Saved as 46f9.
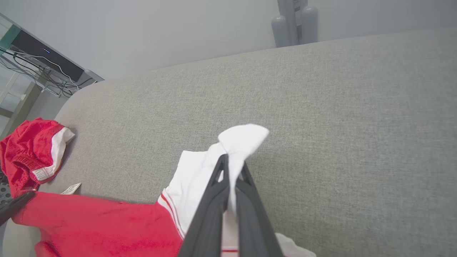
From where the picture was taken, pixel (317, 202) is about 13.5 centimeters away.
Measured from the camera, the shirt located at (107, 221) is 20.7 centimeters away.
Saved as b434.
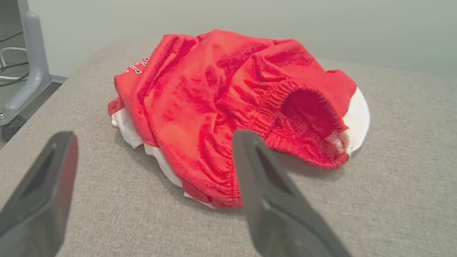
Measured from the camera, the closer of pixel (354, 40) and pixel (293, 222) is pixel (293, 222).
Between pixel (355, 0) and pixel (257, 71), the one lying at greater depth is pixel (355, 0).
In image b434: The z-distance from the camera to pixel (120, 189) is 29.2 centimeters.
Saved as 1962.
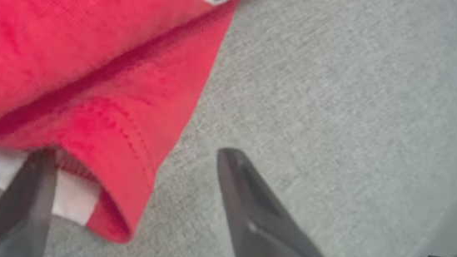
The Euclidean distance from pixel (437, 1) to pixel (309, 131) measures 11.2 centimeters.
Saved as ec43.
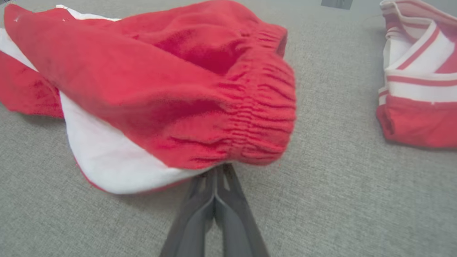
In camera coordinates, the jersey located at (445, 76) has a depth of 14.4 centimeters.
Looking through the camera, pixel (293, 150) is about 14.5 centimeters away.
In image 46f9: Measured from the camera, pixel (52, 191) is 31.6 centimeters away.
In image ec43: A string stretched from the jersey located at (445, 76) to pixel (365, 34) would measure 12.6 centimeters.
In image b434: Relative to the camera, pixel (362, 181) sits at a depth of 32.0 centimeters.
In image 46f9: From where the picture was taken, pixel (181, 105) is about 25.4 centimeters away.
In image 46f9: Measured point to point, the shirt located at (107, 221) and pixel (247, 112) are 21.1 centimeters apart.
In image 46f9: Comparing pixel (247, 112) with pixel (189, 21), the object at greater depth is pixel (189, 21).
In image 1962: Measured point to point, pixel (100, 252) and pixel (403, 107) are 13.4 centimeters apart.
